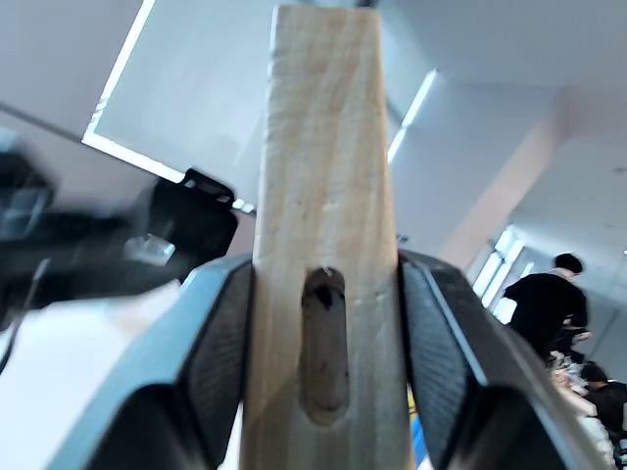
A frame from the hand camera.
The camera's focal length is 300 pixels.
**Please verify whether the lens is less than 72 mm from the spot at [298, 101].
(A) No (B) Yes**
(A) No

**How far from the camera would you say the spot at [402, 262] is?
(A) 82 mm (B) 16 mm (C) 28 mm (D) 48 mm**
(A) 82 mm

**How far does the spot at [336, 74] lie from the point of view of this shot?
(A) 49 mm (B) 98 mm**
(B) 98 mm

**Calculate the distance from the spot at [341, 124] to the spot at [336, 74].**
19 mm

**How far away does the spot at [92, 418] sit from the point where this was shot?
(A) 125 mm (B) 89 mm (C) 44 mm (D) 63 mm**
(C) 44 mm

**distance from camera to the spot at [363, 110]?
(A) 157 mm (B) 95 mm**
(B) 95 mm

